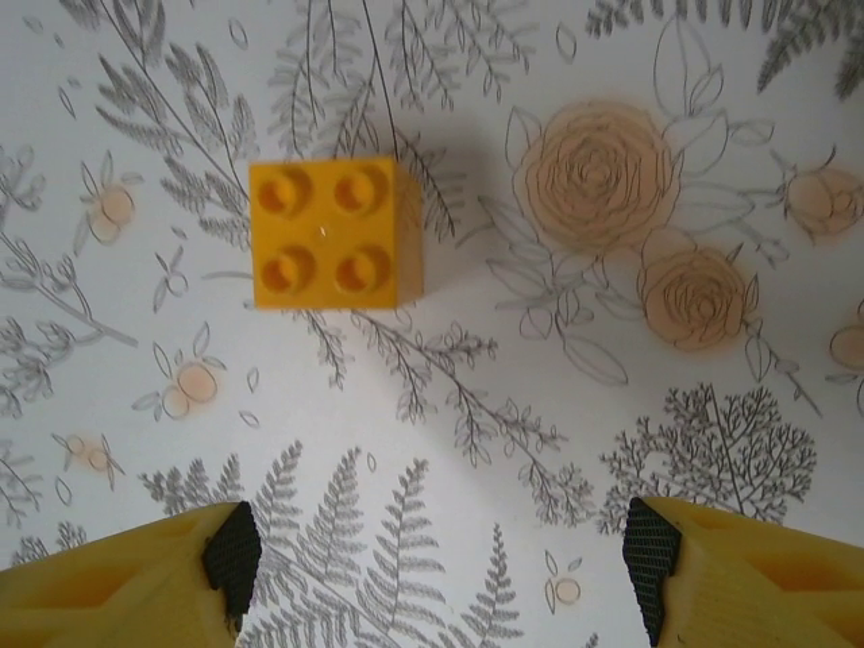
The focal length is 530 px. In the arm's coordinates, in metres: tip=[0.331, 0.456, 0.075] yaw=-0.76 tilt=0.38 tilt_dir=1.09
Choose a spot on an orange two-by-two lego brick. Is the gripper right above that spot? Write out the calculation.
Orange two-by-two lego brick: pixel (335, 234)
Going straight down, the gripper lands at: (462, 433)
Error right in the picture ≈ -0.023 m
Error up in the picture ≈ 0.053 m
Picture right, in the arm's axes = (cos(yaw), sin(yaw)) = (cos(-0.76), sin(-0.76)) = (0.725, -0.689)
Picture up, in the arm's axes = (-sin(yaw), cos(yaw)) = (0.689, 0.725)
Move = error right · picture right + error up · picture up = -0.023 · (0.725, -0.689) + 0.053 · (0.689, 0.725) = (0.020, 0.054) m
Target = tip + move = (0.331, 0.456) + (0.020, 0.054) = (0.351, 0.510) m
Distance to move = √(0.020² + 0.054²) = 0.058 m
Lined up (within 0.02 m)? 0.058 ≥ 0.02, so no
